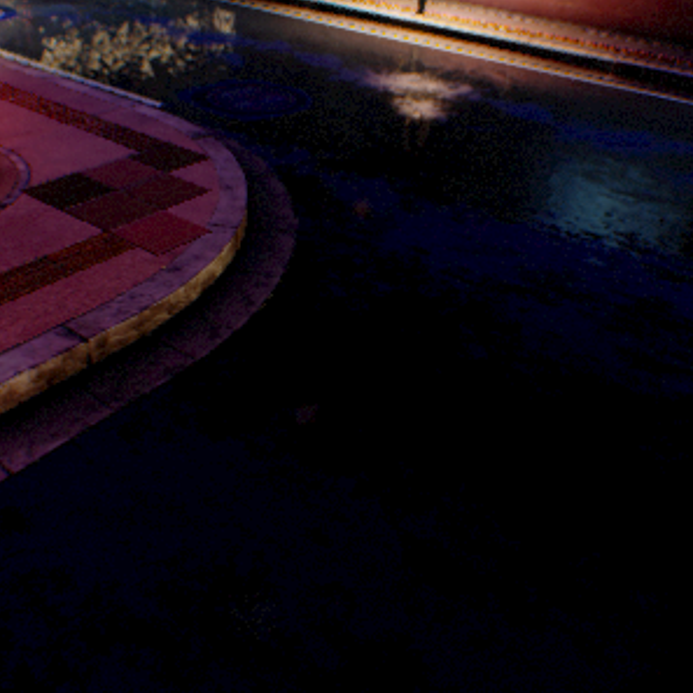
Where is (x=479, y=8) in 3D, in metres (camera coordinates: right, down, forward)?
(2.40, -6.15, 13.14)

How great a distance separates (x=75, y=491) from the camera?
3.42 metres

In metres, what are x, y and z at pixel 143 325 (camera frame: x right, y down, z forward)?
(-1.19, -0.14, 4.34)

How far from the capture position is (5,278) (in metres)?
4.46

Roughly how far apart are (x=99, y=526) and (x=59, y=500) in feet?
0.82

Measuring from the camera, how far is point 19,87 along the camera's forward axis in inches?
298

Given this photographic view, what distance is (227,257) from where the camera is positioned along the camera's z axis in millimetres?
5088

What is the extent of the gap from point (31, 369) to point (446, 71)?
8107 mm

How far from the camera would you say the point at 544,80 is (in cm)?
1013

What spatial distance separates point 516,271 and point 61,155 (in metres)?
3.84

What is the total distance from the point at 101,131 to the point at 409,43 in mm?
6475

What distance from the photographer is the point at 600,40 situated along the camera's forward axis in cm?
1161

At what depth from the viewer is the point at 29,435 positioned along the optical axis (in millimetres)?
3669

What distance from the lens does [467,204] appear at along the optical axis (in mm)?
6409

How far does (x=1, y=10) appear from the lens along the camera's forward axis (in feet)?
37.6

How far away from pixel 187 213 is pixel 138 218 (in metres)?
0.35

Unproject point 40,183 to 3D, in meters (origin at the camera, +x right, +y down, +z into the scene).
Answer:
(-2.35, -1.27, 5.64)

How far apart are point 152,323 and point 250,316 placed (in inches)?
24.3
